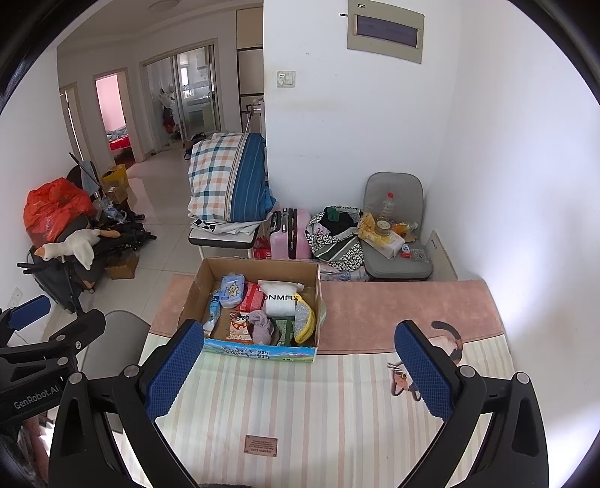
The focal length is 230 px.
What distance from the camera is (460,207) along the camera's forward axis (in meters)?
0.92

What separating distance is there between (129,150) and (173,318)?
17.057 feet

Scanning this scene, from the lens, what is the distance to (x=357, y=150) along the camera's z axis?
3.812 ft

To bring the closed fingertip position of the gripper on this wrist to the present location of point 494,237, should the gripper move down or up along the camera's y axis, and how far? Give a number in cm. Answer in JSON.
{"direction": "up", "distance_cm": 10.5}

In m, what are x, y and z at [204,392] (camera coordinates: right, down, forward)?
(-0.238, 0.351, 0.482)

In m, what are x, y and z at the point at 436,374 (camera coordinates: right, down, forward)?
(0.051, 0.044, 0.065)

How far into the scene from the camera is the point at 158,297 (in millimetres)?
1520

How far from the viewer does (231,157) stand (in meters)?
1.26

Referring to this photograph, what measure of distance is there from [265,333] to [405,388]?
1.325ft

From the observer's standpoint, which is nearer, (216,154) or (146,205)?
(216,154)

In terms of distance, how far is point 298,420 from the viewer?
44.7 centimetres

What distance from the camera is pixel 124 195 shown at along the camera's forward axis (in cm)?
172.7

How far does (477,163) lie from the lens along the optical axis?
0.74m

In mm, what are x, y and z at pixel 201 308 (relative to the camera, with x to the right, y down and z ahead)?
(-283, 155, 624)

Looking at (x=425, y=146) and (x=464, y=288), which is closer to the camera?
(x=464, y=288)

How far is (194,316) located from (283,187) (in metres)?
1.00

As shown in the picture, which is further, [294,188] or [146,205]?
[146,205]

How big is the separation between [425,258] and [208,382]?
124.3 cm

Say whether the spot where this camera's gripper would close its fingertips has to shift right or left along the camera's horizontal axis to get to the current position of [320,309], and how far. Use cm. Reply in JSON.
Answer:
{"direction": "right", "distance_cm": 5.3}

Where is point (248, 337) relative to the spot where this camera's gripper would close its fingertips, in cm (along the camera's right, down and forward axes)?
(-12.8, 17.6, 43.3)

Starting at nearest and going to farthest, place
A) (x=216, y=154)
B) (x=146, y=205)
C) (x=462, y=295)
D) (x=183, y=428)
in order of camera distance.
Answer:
(x=183, y=428) < (x=462, y=295) < (x=216, y=154) < (x=146, y=205)

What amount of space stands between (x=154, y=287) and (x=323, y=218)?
4.596ft

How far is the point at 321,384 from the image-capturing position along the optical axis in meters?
0.51

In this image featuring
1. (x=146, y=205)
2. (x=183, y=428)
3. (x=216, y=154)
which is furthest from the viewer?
(x=146, y=205)

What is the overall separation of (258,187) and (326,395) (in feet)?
3.71

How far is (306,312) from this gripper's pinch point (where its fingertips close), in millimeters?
450

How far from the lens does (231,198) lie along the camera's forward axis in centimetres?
126.8
